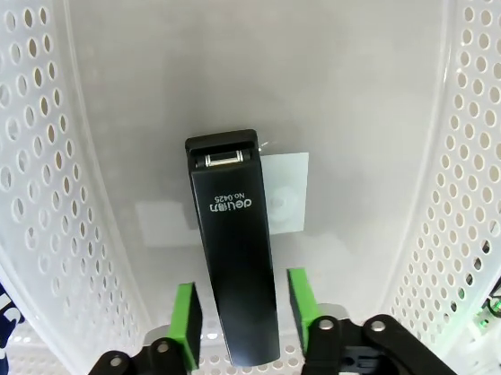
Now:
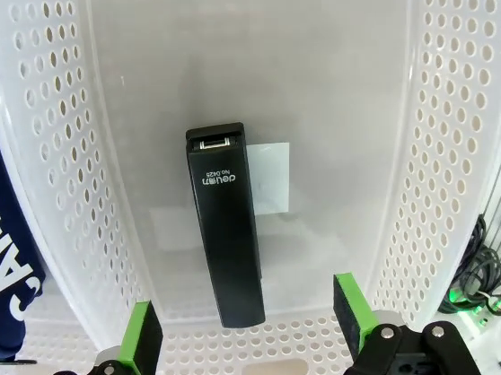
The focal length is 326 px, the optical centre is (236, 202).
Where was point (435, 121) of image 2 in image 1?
[473, 131]
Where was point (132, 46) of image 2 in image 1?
[118, 34]
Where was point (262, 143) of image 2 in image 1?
[276, 154]
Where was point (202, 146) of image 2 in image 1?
[208, 162]
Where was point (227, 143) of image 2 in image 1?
[240, 158]
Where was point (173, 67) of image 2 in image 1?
[170, 61]
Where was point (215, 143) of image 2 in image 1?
[223, 157]
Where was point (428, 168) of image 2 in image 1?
[463, 183]
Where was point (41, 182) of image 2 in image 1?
[4, 218]
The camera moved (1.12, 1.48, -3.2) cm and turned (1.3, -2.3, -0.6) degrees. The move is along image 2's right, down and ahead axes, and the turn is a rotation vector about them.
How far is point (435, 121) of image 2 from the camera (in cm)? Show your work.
In image 1: (473, 131)
Lens distortion: too large to triangulate
Depth ≈ 15.8 cm
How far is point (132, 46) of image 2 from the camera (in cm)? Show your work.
In image 1: (118, 34)
Lens distortion: too large to triangulate
Depth ≈ 15.3 cm
